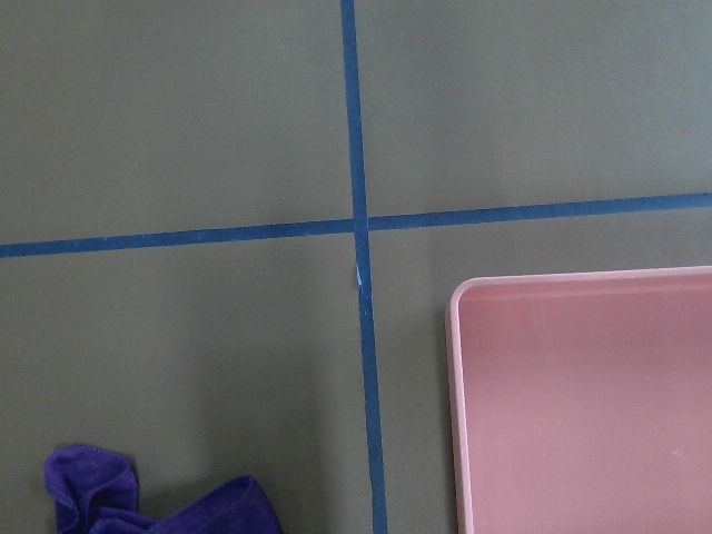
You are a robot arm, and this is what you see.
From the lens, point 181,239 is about 0.385 m away.
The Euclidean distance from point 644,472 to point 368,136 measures 0.307 m.
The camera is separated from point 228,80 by 0.391 m.
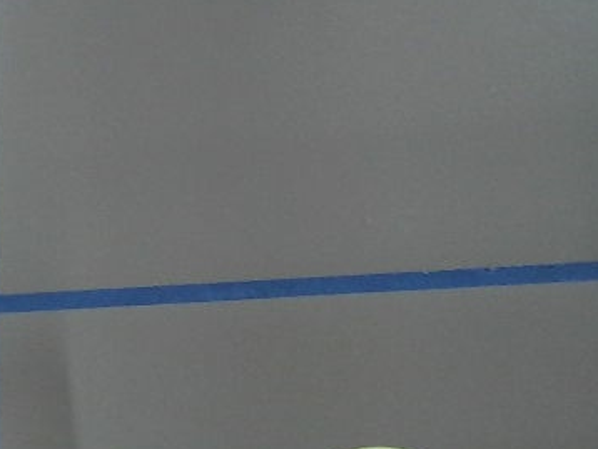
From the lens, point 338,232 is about 0.416 m away.
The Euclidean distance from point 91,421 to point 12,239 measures 0.108 m.
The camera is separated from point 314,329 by 0.407 m.
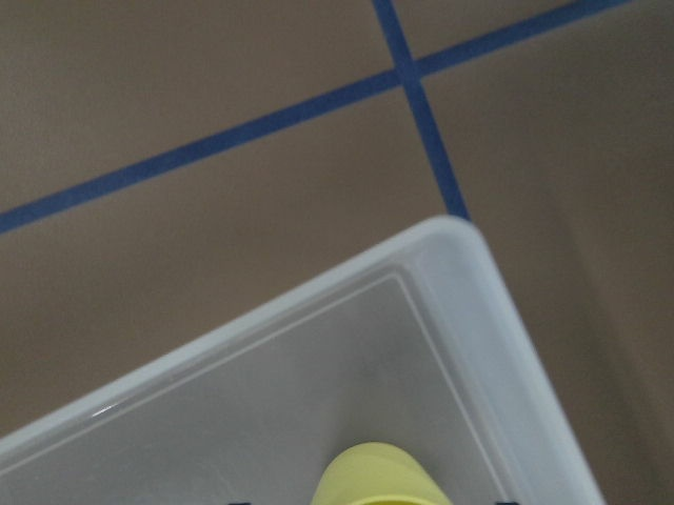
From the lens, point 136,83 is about 0.257 m away.
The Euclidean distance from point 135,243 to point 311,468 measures 0.148 m.
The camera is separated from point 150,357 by 0.253 m.
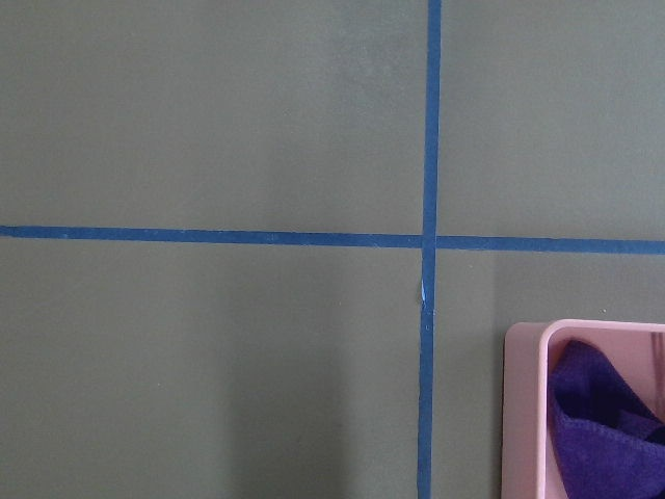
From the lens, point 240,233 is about 0.378 m away.
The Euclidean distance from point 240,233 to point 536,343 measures 0.226 m.
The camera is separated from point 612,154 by 0.360 m.
